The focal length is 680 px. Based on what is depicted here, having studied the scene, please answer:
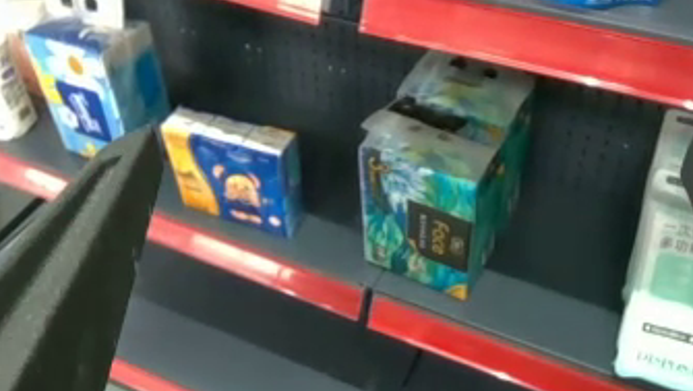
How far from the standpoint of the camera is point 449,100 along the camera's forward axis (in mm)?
728

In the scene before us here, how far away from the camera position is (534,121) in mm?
862

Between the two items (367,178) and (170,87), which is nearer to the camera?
(367,178)

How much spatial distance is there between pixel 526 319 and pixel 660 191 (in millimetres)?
202

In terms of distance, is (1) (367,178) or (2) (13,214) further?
(2) (13,214)

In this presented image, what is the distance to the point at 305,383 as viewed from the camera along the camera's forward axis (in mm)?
1082

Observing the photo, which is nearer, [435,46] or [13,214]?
[435,46]

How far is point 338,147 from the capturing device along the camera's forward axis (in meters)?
0.95

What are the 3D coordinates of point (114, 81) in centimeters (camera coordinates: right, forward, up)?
(-28.0, 83.2, 13.8)

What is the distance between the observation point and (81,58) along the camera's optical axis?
32.36 inches

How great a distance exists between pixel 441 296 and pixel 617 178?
295 millimetres

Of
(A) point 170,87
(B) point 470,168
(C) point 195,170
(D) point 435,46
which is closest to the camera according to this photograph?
(D) point 435,46

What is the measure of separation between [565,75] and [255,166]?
39.9 centimetres

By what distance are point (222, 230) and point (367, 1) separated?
0.42 metres

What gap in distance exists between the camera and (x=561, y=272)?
0.79m

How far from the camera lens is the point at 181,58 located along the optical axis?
1.08 metres

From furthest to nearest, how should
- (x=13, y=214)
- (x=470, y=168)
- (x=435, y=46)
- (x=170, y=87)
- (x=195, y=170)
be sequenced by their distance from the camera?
(x=13, y=214) > (x=170, y=87) > (x=195, y=170) > (x=470, y=168) > (x=435, y=46)

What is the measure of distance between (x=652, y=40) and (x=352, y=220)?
48.0 cm

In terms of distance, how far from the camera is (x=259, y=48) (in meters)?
0.99

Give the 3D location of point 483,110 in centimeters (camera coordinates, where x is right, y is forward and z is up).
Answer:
(14.6, 71.6, 9.0)

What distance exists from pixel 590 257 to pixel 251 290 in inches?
24.53

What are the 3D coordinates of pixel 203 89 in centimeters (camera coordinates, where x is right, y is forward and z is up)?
(-22.7, 109.3, 16.9)

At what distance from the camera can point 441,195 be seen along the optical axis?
2.200ft
